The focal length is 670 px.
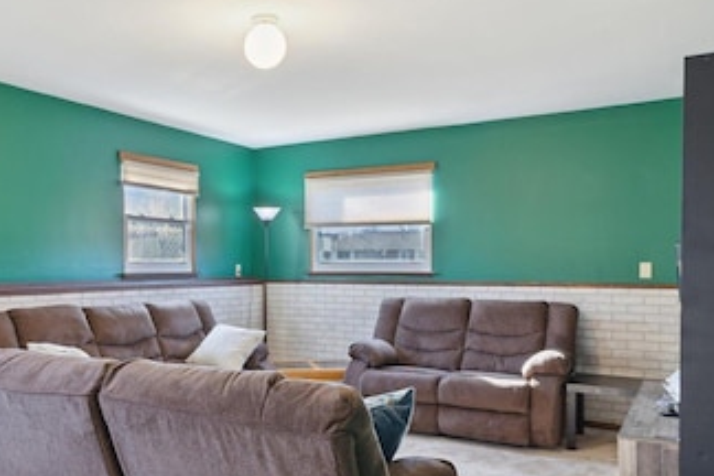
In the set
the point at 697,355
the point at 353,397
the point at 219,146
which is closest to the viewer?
the point at 353,397

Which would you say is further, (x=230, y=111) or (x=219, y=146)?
(x=219, y=146)

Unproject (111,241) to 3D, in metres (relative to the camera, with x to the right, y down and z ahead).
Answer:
(-2.06, 0.02, 5.38)

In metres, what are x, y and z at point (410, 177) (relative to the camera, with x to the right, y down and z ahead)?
(0.47, -0.57, 6.72)

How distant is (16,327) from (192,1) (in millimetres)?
2336

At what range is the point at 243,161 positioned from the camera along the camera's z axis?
7.27 metres

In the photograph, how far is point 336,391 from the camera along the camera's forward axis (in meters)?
1.65

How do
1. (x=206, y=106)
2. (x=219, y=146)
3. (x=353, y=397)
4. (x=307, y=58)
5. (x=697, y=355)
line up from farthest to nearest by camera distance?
(x=219, y=146), (x=206, y=106), (x=307, y=58), (x=697, y=355), (x=353, y=397)

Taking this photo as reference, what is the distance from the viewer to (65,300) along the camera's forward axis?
4718mm

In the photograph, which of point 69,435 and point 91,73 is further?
point 91,73

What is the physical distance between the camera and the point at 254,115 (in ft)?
19.2

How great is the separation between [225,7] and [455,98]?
255 centimetres

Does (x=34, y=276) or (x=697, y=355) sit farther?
(x=34, y=276)

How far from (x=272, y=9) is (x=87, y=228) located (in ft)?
8.69

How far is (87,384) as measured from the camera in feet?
6.28

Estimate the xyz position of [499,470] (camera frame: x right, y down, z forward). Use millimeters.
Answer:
(885, 1505, 4486)

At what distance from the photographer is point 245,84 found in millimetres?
4866

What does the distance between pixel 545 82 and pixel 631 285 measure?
1845mm

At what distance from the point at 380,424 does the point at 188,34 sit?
2.58 m

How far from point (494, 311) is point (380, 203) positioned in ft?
5.33

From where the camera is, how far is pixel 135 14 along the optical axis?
3.40 meters

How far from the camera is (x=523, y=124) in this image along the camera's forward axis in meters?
6.32

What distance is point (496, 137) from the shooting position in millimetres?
6406
